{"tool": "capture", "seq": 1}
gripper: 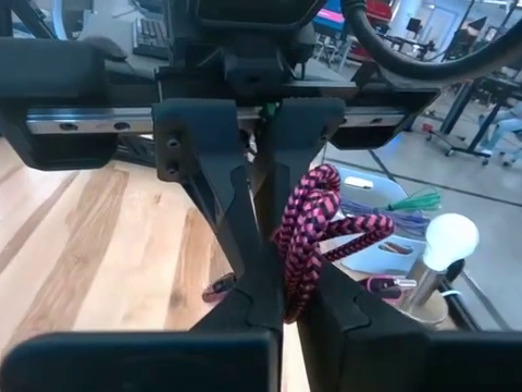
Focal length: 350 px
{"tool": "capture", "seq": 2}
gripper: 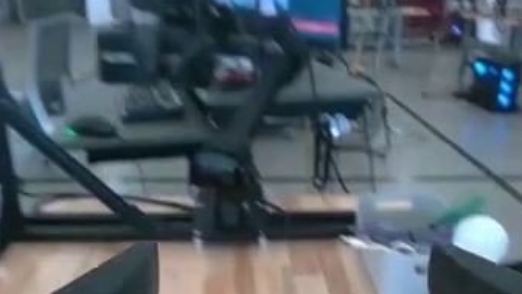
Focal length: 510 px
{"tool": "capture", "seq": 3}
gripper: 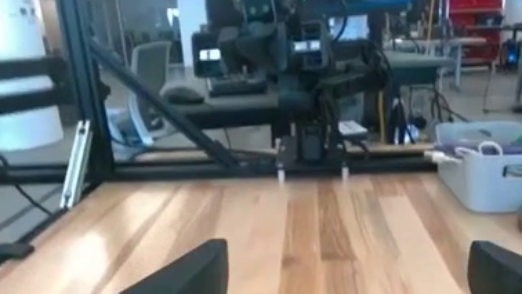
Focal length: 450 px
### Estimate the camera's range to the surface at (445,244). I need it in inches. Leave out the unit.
19.3

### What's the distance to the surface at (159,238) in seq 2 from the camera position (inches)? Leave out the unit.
32.5

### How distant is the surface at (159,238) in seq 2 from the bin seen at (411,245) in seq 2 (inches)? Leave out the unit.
15.7

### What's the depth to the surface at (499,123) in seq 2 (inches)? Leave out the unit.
187.9

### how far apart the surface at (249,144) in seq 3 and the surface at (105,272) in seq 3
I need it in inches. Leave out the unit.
25.1

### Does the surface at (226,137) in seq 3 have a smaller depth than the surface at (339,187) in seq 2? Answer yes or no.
yes

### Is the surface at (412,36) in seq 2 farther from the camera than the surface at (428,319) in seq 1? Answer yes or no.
yes

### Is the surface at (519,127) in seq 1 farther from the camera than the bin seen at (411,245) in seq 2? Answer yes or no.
yes

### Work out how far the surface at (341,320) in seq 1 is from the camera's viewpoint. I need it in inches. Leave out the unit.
2.5

